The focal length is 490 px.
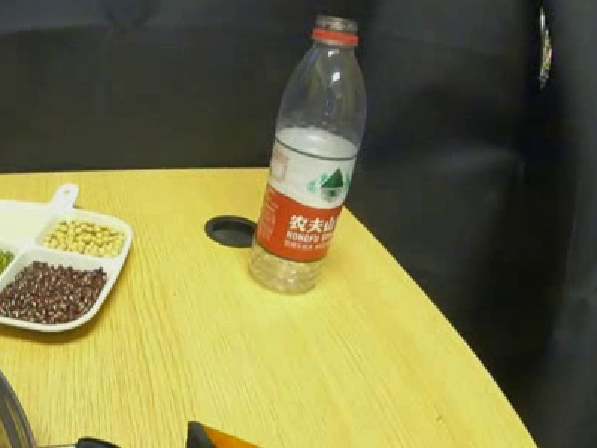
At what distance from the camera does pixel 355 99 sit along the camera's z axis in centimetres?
33.6

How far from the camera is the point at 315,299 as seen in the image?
39.4 centimetres

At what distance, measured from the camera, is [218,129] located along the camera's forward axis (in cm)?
57.6

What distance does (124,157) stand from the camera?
1.774ft

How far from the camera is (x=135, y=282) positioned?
0.36m

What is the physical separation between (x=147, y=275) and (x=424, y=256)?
1.838ft

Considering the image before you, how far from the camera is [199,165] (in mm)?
590

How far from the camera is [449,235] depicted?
812 mm

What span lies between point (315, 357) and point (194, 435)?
8.16 inches

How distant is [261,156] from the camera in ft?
2.04

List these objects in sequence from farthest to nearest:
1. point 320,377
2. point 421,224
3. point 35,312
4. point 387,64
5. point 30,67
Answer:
point 421,224 → point 387,64 → point 30,67 → point 320,377 → point 35,312

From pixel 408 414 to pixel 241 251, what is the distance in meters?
0.22

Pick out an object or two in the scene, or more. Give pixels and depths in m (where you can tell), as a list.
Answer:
- water bottle (312, 157)
- table (378, 359): 0.346 m

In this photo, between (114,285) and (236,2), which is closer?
(114,285)

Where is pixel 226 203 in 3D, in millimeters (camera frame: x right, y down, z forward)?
(-78, -24, 515)

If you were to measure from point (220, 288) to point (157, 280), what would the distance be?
51 mm

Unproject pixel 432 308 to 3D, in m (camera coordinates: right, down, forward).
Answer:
(0.127, 0.080, 0.420)

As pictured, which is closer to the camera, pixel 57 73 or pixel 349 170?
pixel 349 170
